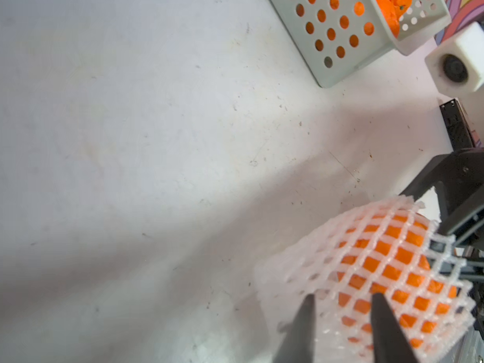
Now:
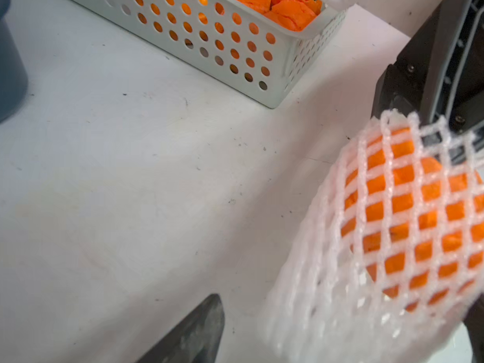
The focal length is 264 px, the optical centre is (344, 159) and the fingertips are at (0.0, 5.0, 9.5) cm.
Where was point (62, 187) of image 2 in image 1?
[86, 43]
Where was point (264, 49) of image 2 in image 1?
[355, 33]
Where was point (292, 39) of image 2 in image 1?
[389, 44]
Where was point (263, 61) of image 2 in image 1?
[346, 42]
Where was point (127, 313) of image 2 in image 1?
[106, 234]
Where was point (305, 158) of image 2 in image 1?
[332, 156]
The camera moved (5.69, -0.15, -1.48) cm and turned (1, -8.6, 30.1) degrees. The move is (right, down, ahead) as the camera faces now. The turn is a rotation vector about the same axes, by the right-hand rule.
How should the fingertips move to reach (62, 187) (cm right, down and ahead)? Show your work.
In image 1: (86, 43)
Lens distortion: small
With the camera's turn undone = (86, 43) rotated by (-1, 8.6, -30.1) degrees = (136, 179)
Parallax in x = 136 − 62 = 74 px
Pixels from centre = 136 − 344 = -208 px
Depth = (focal length × move right − pixels from centre × move ahead) / parallax = (264 × 5.69 − (-208) × (-1.48)) / 74 = (1502.16 − 307.84) / 74 = 1194.32 / 74 = 16.1 cm
Right of the camera = (x − centre x) × depth / focal length = (62 − 344) × 16.1 / 264 = -17.2 cm
Down from the camera = (y − centre y) × depth / focal length = (187 − 159) × 16.1 / 264 = 1.7 cm
Offset = (right, down, depth) − fingertips = (-17.2, 1.7, 16.1) − (0.0, 5.0, 9.5) = (-17.2, -3.3, 6.6) cm
Would closing now pinch that exact spot? no
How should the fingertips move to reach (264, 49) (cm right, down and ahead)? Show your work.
In image 1: (355, 33)
Lens distortion: small
With the camera's turn undone = (355, 33) rotated by (-1, 8.6, -30.1) degrees = (330, 40)
Parallax in x = 330 − 264 = 66 px
Pixels from centre = 330 − 344 = -14 px
Depth = (focal length × move right − pixels from centre × move ahead) / parallax = (264 × 5.69 − (-14) × (-1.48)) / 66 = (1502.16 − 20.72) / 66 = 1481.44 / 66 = 22.4 cm
Right of the camera ≈ -6.7 cm
Down from the camera ≈ -8.8 cm
Offset = (right, down, depth) − fingertips = (-6.7, -8.8, 22.4) − (0.0, 5.0, 9.5) = (-6.7, -13.8, 12.9) cm
Would closing now pinch that exact spot? no
